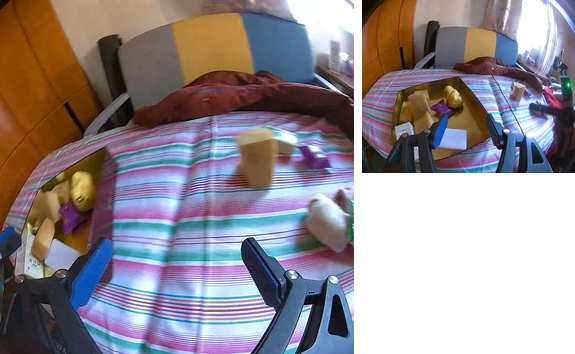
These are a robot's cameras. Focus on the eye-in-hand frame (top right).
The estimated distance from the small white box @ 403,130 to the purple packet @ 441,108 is 13.7 cm.
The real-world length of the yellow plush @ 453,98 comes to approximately 8.1 cm.
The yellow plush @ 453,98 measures 5.2 cm across.
